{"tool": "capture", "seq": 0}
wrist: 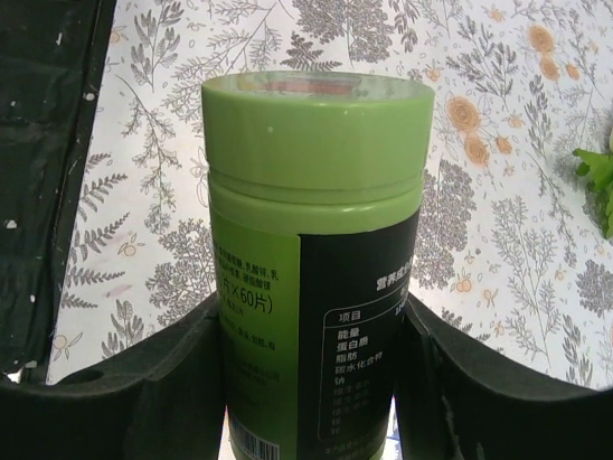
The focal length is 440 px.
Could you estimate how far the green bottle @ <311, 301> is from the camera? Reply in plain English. Roughly 0.091 m from the viewpoint.
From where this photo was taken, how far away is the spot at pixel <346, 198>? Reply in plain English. About 0.082 m.
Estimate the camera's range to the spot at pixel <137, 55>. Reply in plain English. It's about 0.354 m away.
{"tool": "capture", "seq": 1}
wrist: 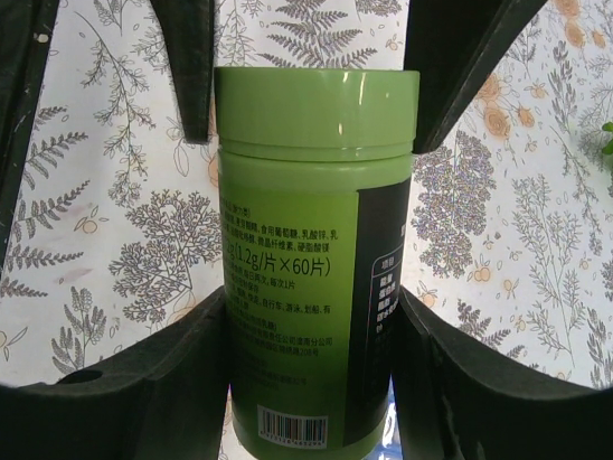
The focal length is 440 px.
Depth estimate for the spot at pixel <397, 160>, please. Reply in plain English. I'd say 0.099 m.
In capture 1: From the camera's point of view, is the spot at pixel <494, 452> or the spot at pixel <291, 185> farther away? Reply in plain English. I'd go with the spot at pixel <291, 185>.
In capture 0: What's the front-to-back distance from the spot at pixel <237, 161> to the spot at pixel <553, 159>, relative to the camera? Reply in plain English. Just about 0.393 m.
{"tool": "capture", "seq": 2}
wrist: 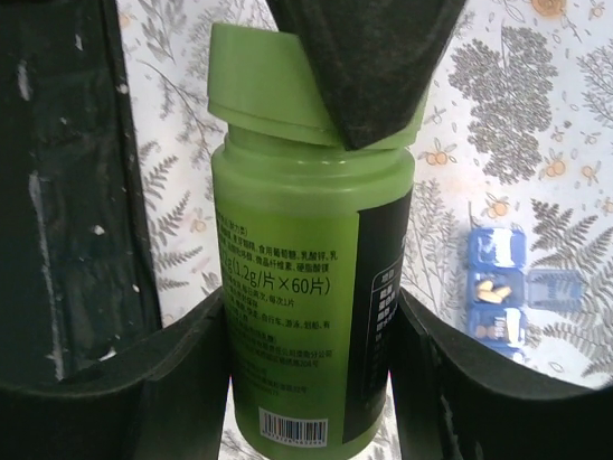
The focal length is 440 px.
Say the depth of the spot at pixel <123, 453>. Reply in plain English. Maybe 0.062 m.
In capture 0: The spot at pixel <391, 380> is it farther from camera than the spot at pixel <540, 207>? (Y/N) N
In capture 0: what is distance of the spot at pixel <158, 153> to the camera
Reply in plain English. The camera is 0.338 m from the spot at pixel <158, 153>.
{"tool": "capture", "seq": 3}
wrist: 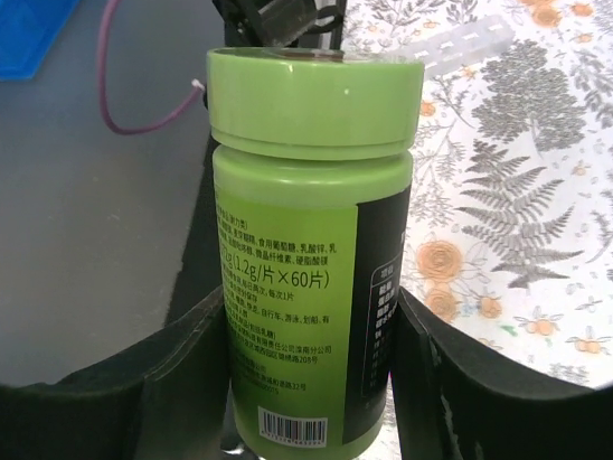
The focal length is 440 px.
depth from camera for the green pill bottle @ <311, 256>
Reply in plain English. About 0.096 m from the camera.
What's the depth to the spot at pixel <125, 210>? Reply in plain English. 0.479 m, roughly.
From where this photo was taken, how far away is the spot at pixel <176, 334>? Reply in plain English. The spot at pixel <176, 334> sits about 0.100 m away.
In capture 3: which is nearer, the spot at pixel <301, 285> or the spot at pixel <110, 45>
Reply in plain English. The nearer one is the spot at pixel <301, 285>.
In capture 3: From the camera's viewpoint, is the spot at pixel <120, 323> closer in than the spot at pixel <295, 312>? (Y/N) N
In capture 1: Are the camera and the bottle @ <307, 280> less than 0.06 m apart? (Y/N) N
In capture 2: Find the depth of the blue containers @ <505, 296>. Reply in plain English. It's about 0.313 m away.
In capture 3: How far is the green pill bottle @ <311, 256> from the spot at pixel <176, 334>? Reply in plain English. The distance is about 0.036 m.
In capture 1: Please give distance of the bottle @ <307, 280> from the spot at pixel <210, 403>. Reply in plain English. 0.041 m
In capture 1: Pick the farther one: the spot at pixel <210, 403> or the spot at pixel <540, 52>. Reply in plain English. It would be the spot at pixel <540, 52>.
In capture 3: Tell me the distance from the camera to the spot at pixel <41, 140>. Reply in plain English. 0.556 m, roughly.
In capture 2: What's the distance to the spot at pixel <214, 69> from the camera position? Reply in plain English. Roughly 0.093 m from the viewpoint.
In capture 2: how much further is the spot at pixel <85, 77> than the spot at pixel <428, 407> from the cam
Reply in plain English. 0.252 m behind.
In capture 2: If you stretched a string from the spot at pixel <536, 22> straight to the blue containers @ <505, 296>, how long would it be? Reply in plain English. It's about 0.229 m.
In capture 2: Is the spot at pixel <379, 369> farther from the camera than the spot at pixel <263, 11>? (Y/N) N
